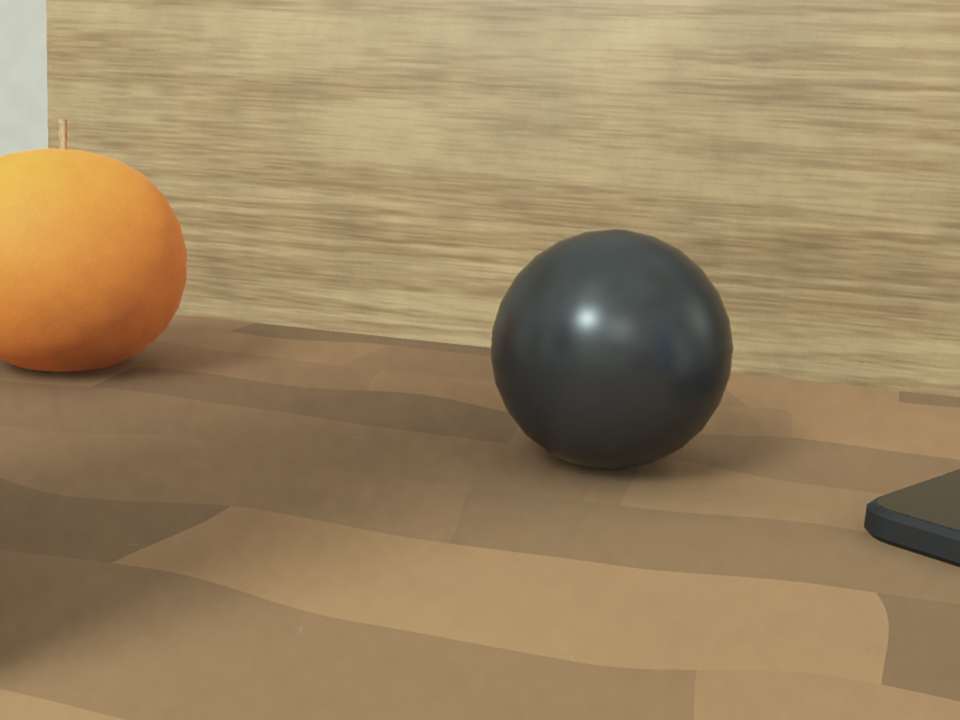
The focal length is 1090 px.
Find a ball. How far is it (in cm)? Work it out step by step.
Pixel: (611, 349)
Endpoints: (504, 296), (719, 403)
Span in the image = √((719 - 504)² + (403 - 296)²) = 240 px
Physical span ≈ 6.4 cm
Depth = focal length × physical span / span in the image = 1090 × 6.4 / 240 = 29.1 cm
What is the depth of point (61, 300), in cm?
34.7
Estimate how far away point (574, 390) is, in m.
0.274
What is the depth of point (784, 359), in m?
0.584
